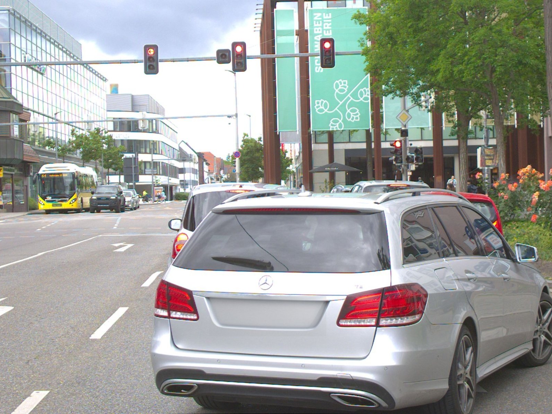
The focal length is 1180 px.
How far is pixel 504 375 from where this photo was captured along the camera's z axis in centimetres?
833

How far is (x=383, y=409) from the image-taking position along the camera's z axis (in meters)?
6.47

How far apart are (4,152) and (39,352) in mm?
69756

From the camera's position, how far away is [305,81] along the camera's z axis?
71259mm

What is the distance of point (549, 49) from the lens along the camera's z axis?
89.4ft

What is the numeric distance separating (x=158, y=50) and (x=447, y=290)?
3478cm

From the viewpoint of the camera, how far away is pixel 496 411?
8.10 metres

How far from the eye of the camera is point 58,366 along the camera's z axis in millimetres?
9986

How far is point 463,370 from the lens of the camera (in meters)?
7.11

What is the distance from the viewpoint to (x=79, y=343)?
11.7 meters

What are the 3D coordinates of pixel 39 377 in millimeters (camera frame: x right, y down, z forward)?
(-1886, 1350, 9419)

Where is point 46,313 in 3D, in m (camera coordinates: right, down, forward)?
(-2.73, 1.26, 14.05)

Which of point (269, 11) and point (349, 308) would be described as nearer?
point (349, 308)

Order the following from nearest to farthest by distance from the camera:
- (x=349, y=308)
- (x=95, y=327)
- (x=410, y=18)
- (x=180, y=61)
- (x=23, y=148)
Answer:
(x=349, y=308)
(x=95, y=327)
(x=410, y=18)
(x=180, y=61)
(x=23, y=148)

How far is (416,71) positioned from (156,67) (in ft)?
38.2

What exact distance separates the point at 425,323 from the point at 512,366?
2407 millimetres

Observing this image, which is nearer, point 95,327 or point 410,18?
point 95,327

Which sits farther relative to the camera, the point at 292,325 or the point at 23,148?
the point at 23,148

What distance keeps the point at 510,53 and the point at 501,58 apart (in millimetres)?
254

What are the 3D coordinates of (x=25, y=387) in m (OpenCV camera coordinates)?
(-1.91, 1.37, 9.01)

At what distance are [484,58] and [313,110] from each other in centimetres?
4364

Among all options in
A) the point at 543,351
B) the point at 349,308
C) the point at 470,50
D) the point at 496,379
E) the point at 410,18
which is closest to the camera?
the point at 349,308

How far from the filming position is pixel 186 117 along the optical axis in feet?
235
